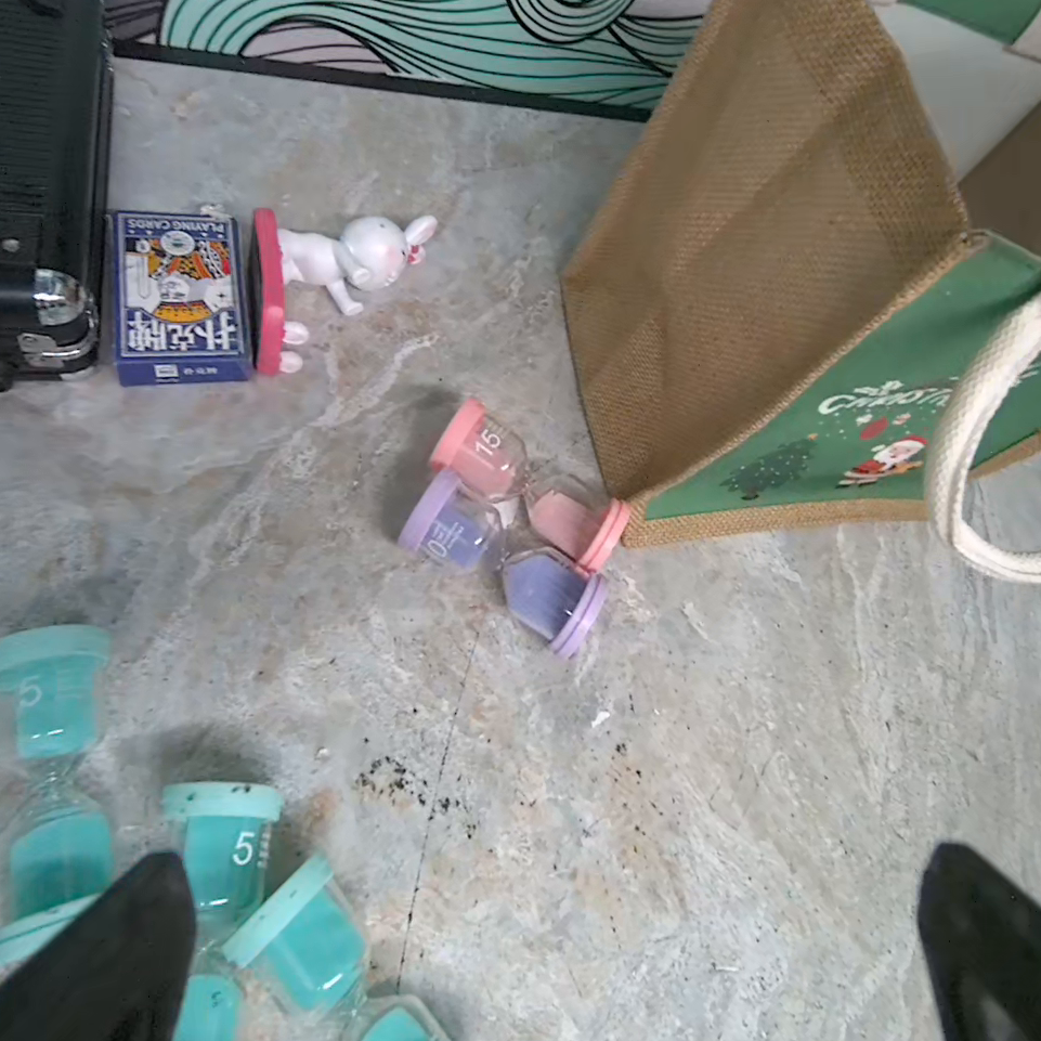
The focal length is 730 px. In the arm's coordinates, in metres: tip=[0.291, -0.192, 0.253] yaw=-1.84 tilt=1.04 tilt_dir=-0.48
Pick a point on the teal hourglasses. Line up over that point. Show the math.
Teal hourglasses: at (48, 785)
Where the gripper would land: (347, 903)
Error right in the picture ≈ -0.117 m
Error up in the picture ≈ 0.035 m
Picture right, in the arm's axes = (cos(yaw), sin(yaw)) = (cos(-1.84), sin(-1.84)) = (-0.266, -0.964)
Picture up, in the arm's axes = (-sin(yaw), cos(yaw)) = (0.964, -0.266)
Move = error right · picture right + error up · picture up = -0.117 · (-0.266, -0.964) + 0.035 · (0.964, -0.266) = (0.065, 0.103) m
New position = tip + move = (0.291, -0.192) + (0.065, 0.103) = (0.356, -0.089) m
Length of the move = √(0.065² + 0.103²) = 0.122 m
Already lined up (within 0.02 m)? 0.122 ≥ 0.02, so no
